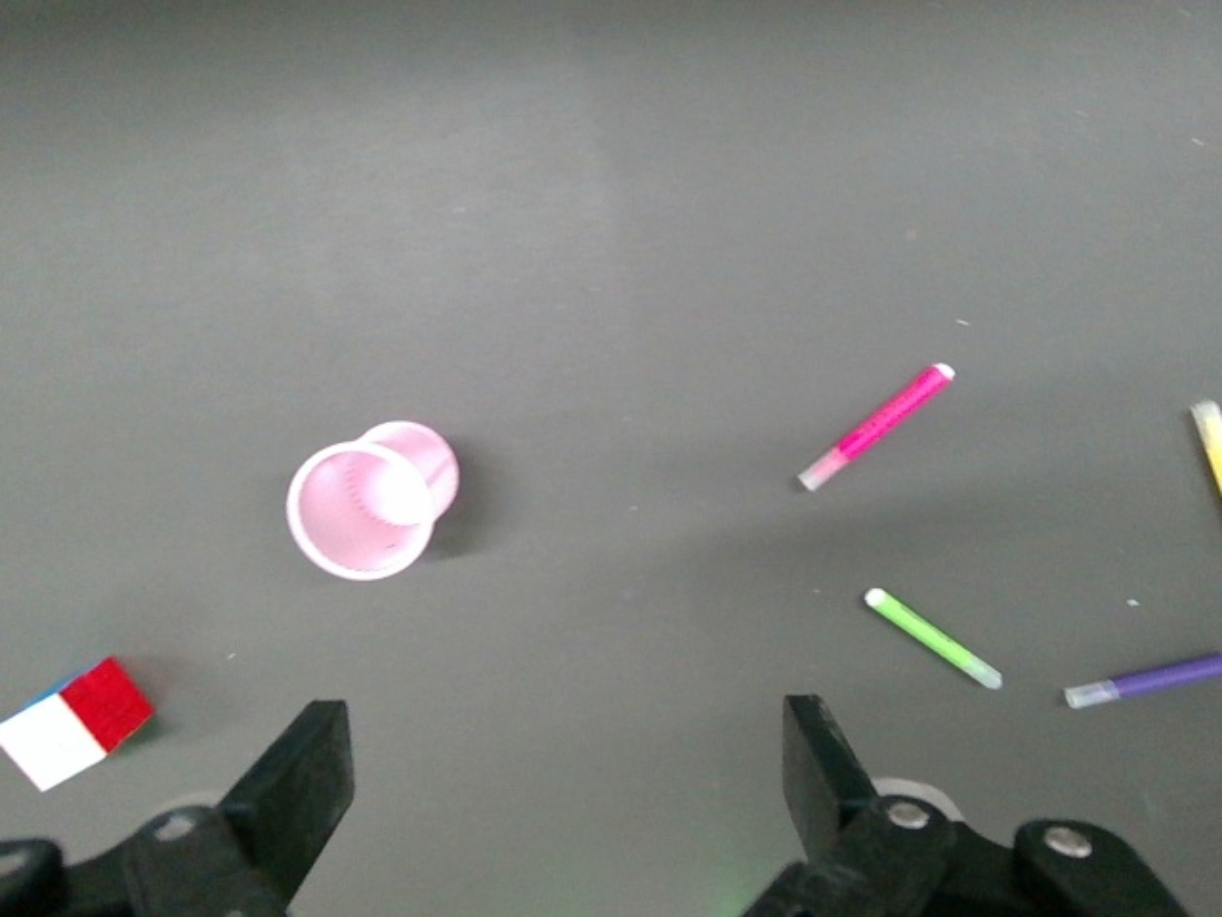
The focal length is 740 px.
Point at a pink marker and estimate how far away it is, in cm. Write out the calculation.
Pixel: (879, 423)
Edge pixels: (803, 487), (949, 367)
Size in the image = sqrt((949 - 803)^2 + (487 - 367)^2) = 189 px
Actual size ≈ 13.7 cm
Distance from the camera = focal length * actual size / size in the image = 740 * 13.7 / 189 = 53.6 cm
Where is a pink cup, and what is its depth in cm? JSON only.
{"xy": [365, 507], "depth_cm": 55.5}
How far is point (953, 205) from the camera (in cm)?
51.6
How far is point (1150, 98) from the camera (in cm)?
50.1
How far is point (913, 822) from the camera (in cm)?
10.3
